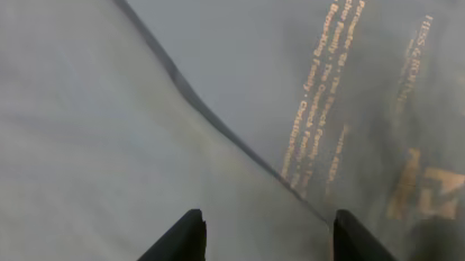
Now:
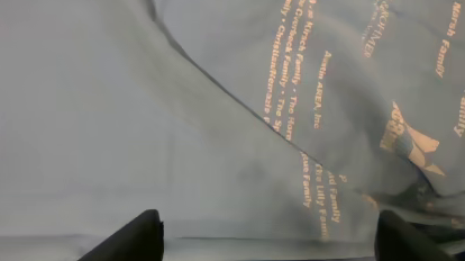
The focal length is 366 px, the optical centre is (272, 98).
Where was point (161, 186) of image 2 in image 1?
[51, 176]
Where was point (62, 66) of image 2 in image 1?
out of view
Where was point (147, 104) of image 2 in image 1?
[45, 88]
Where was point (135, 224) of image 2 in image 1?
on the gripper
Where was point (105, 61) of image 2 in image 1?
out of view
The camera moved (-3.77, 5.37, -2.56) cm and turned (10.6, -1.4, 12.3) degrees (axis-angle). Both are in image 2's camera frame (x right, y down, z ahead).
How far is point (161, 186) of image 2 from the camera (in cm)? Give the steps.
Same point in image 1: (51, 176)
Lens distortion: small
Corrected for the turn = (51, 176) rotated by (-10.6, 1.4, -12.3) degrees = (78, 297)
Shift in y = 297 - 186 = 111 px
Pixels from centre = 297 - 98 = 199 px
Depth = (focal length · move down - pixels from centre · move ahead) / shift = (366 · 5.37 - 199 · (-2.56)) / 111 = (1965.42 - (-509.44)) / 111 = 2474.86 / 111 = 22.3 cm
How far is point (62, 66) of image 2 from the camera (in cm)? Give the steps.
Same point in image 1: out of view, so can't triangulate
Depth by eye ≈ 21.1 cm
